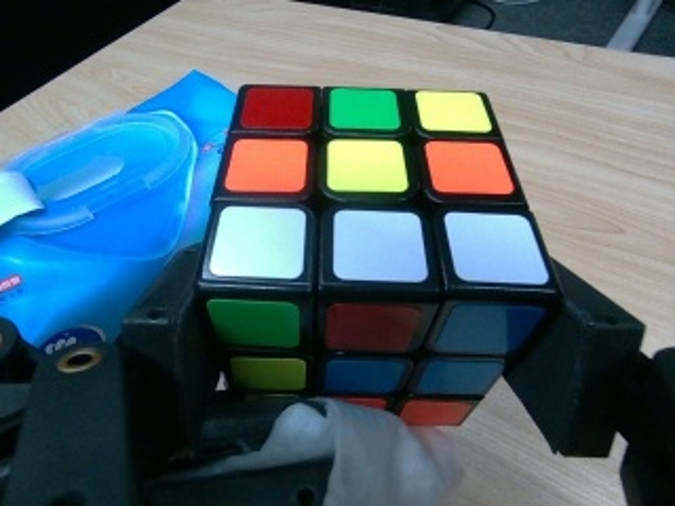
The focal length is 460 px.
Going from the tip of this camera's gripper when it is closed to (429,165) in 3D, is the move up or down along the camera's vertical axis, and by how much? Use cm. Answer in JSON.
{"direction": "up", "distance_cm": 2.1}

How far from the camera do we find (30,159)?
0.233 metres

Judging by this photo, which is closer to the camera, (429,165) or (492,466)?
(429,165)

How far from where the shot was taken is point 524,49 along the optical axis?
0.381m

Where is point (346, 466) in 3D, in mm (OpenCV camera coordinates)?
(2, 43, 93)

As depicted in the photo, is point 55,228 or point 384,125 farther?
point 55,228

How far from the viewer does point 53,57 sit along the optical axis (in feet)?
1.993

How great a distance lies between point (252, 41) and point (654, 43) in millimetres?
1451

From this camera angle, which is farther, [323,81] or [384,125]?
[323,81]

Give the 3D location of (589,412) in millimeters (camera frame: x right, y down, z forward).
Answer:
(39, 25, 73)

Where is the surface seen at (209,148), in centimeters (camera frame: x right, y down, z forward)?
(-6.5, -5.3, 22.9)

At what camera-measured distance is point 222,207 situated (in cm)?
7.0

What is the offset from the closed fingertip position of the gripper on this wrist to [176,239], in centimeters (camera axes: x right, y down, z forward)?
(-7.7, -1.3, 9.5)

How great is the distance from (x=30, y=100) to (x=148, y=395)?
47.9cm

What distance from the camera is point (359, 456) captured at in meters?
0.097

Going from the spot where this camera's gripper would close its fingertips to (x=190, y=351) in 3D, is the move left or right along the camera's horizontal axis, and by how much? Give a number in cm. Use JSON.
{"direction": "left", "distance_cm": 2.5}

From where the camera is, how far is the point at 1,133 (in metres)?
0.392

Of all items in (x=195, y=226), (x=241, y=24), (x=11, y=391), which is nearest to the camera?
(x=11, y=391)

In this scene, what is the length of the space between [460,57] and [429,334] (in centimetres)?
36.3

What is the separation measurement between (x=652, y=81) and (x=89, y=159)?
37.4cm

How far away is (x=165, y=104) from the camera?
0.280 m

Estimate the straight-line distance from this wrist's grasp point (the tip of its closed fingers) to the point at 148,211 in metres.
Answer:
0.133

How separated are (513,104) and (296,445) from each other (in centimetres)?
31.5

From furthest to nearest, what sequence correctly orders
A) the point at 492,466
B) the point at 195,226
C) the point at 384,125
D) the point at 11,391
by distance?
1. the point at 195,226
2. the point at 492,466
3. the point at 384,125
4. the point at 11,391

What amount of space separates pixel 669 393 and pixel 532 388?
0.026m

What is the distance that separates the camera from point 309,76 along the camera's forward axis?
0.392 metres

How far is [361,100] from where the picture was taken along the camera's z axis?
87mm
